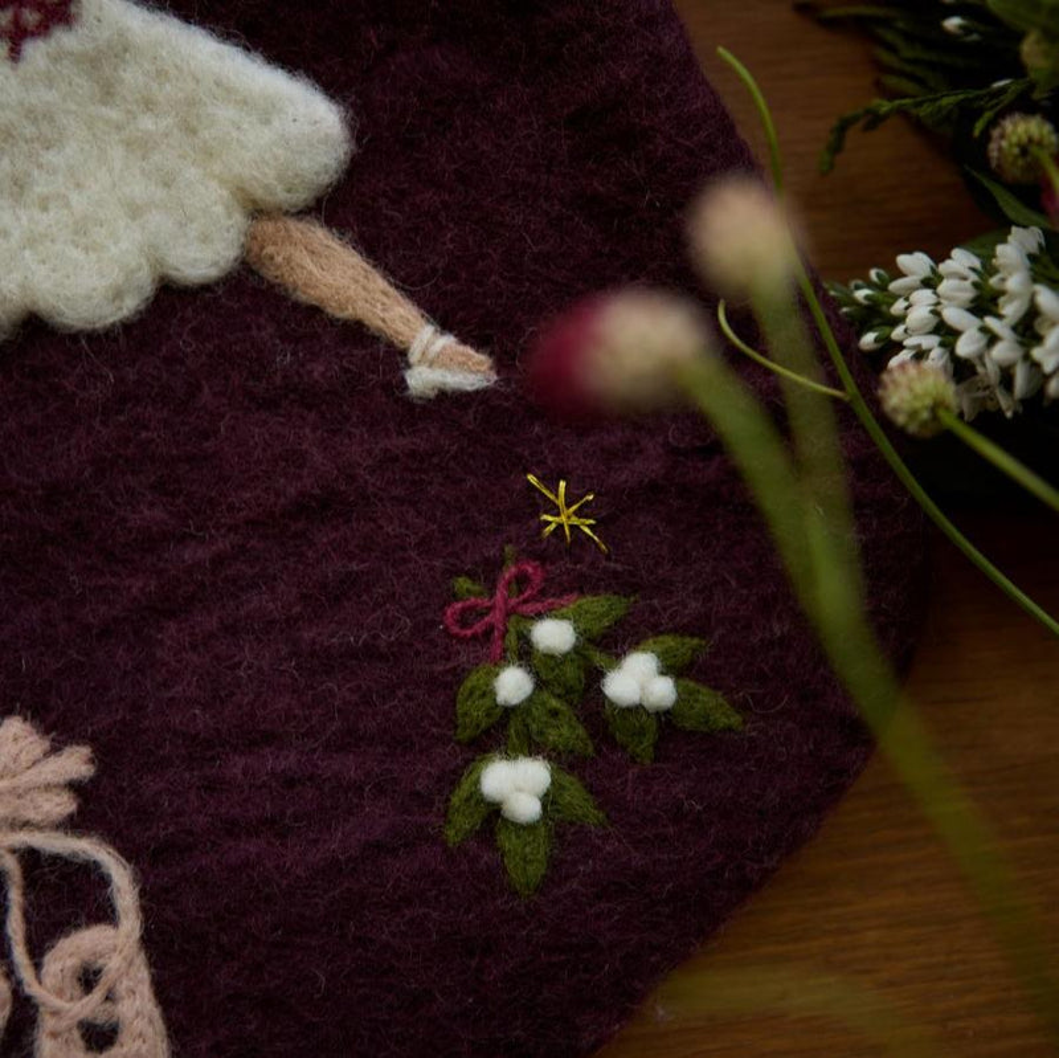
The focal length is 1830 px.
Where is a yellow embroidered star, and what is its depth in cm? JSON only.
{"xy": [565, 513], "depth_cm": 36.9}
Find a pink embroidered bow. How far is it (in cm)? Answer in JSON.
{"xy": [503, 607], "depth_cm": 36.6}
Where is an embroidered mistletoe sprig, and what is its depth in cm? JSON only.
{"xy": [553, 707], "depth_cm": 36.3}
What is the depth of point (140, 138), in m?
0.366
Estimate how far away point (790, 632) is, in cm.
36.8
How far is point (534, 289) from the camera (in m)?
0.373
